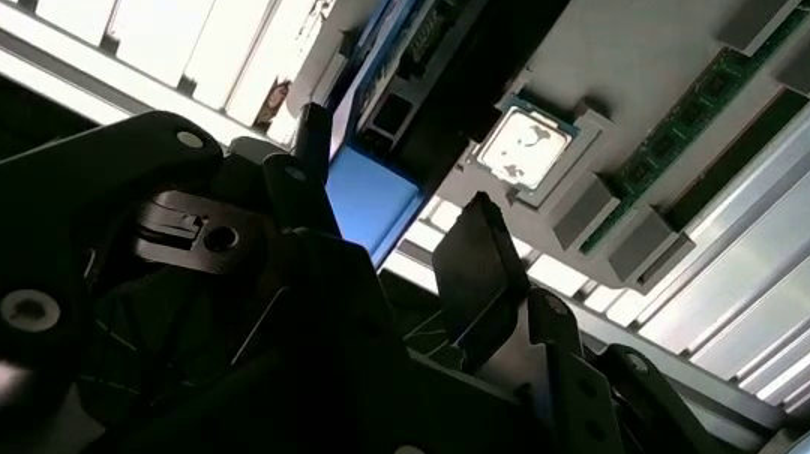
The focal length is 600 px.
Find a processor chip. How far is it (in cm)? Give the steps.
Position in the image: (527, 144)
Endpoints: (502, 180), (545, 117)
Size in pixels = sqrt((545 - 502)**2 + (180 - 117)**2) = 76 px
Real size ~ 3.4 cm
Depth = focal length * real size / size in pixels = 600 * 3.4 / 76 = 26.8 cm
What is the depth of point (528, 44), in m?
0.116
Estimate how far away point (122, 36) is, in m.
0.275
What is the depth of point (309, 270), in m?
0.087
